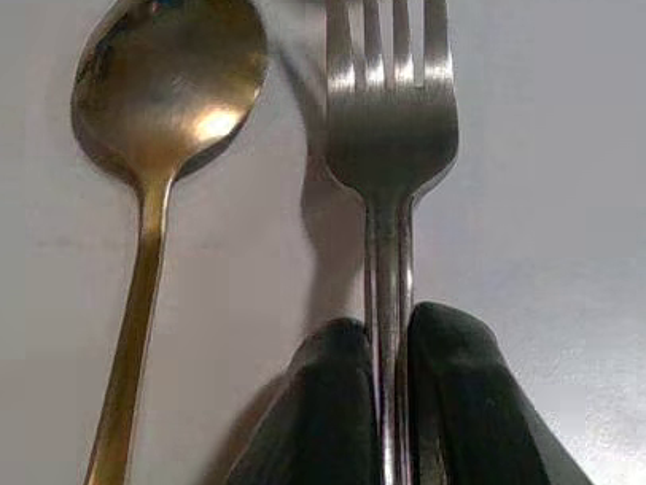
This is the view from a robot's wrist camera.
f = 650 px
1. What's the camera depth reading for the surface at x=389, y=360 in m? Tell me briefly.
Maybe 0.091 m.
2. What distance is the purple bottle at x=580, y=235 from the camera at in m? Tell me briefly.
The camera can't see the purple bottle from here.
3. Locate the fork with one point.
x=389, y=108
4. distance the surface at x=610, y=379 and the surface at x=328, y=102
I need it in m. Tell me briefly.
My estimate is 0.073 m.
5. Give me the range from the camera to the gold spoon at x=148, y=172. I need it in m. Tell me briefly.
Roughly 0.136 m from the viewpoint.
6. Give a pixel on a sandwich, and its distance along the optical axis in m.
I can't find the sandwich in this picture.
